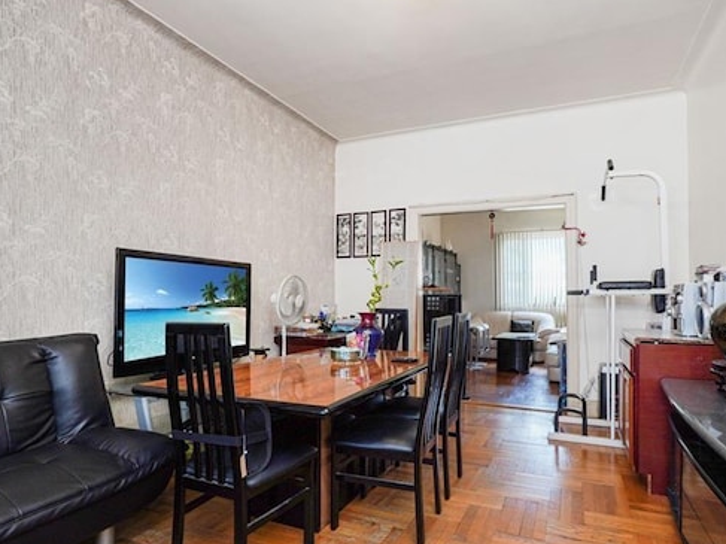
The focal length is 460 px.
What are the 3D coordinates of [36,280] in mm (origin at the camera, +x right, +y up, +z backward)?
(-1612, -46, -2265)

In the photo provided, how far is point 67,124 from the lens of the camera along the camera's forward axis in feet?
7.96

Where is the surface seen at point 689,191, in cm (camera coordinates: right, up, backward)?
(267, 66, -373)

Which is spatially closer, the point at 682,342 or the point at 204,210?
the point at 682,342

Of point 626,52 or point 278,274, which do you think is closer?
point 626,52

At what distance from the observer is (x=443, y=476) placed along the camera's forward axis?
98.3 inches

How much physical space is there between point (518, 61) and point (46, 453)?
3.67 m

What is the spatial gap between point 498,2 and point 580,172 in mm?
1983

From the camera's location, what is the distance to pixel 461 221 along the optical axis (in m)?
8.45

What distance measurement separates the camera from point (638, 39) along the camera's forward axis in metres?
3.11

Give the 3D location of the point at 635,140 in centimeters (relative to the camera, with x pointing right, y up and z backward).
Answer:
(238, 114, -398)

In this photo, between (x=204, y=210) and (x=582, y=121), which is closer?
(x=204, y=210)

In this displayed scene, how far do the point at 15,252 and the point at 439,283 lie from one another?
5.13m

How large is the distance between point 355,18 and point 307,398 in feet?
7.74

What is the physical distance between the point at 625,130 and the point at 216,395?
13.3 feet

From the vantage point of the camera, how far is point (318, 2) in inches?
107

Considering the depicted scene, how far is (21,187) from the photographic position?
7.29ft

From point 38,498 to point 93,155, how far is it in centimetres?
182

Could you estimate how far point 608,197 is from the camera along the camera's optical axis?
4039mm

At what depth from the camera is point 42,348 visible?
2021 millimetres

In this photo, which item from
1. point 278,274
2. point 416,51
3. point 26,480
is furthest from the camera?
point 278,274

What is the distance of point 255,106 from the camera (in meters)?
3.88

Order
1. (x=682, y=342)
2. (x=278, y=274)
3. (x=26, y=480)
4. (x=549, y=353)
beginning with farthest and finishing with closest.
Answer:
1. (x=549, y=353)
2. (x=278, y=274)
3. (x=682, y=342)
4. (x=26, y=480)
